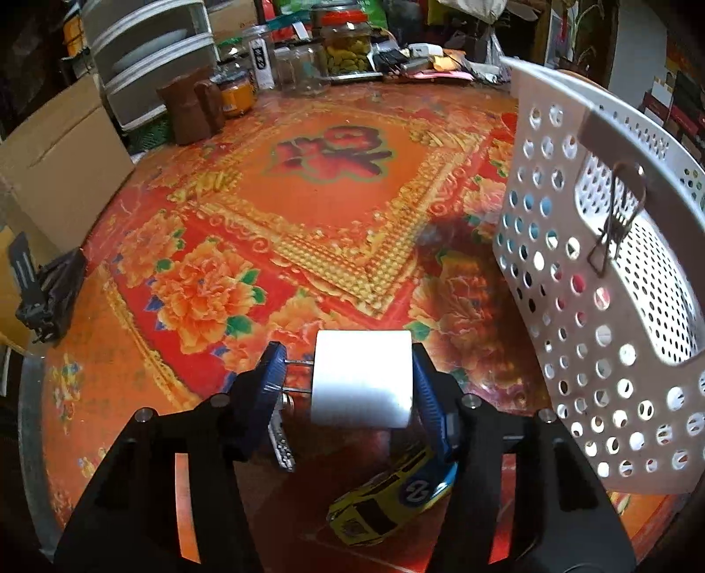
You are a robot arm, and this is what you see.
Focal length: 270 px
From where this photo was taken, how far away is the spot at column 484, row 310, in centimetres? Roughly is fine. roughly 15 centimetres
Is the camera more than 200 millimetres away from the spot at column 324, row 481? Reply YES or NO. NO
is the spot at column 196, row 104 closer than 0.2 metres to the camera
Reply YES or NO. NO
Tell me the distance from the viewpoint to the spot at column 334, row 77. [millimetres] roughly 412 millimetres
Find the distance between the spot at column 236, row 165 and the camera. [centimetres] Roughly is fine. roughly 28 centimetres
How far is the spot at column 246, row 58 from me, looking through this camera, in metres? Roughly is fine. roughly 0.36 metres
